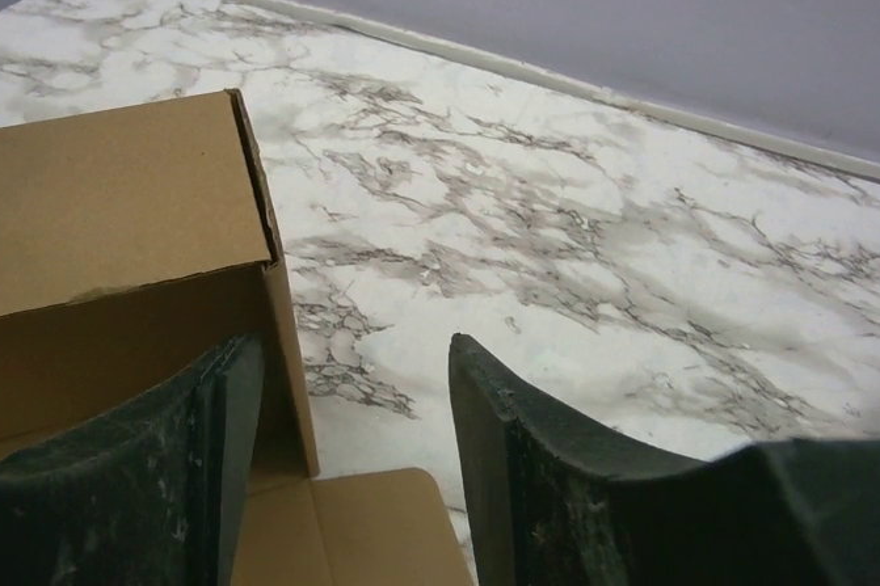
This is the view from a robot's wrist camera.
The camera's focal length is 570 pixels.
Q1. Looking at the gripper, is the box seen at (47,252) off to its left or its right?
A1. left

Q2. What depth does the camera see the box seen at (47,252) at? Answer in mm. Roughly is fine. Just the number.
A2. 123

